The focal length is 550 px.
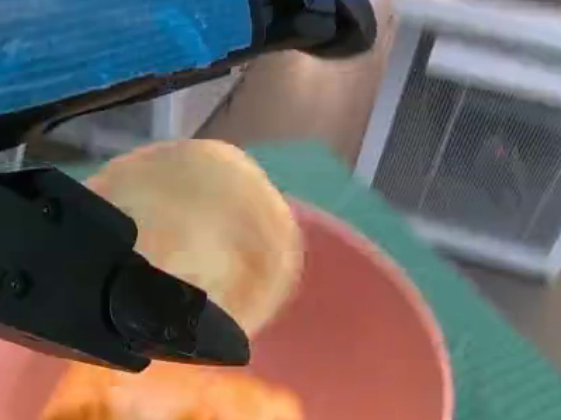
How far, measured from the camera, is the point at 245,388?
0.741 ft

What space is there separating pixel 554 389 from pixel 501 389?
39 mm

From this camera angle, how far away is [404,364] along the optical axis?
25.8 cm

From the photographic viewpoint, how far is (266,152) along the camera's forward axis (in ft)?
1.760

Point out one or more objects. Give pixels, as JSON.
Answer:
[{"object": "bun", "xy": [204, 228]}]

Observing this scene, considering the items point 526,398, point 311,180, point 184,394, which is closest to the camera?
point 184,394

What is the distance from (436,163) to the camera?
1.229 metres

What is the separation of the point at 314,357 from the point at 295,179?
0.781 feet

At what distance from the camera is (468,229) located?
131.1cm

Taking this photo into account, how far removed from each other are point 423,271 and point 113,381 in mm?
284

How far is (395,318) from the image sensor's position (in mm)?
274

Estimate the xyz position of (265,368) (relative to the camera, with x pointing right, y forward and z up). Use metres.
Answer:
(-0.009, 0.303, -0.087)

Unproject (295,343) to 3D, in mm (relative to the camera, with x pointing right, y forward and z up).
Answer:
(8, 304, -73)

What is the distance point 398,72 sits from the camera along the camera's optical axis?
1.118 m

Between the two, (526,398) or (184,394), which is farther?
(526,398)

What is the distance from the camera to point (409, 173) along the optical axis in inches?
49.58

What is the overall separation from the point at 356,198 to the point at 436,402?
0.284 metres

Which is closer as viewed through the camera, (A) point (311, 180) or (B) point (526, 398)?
(B) point (526, 398)
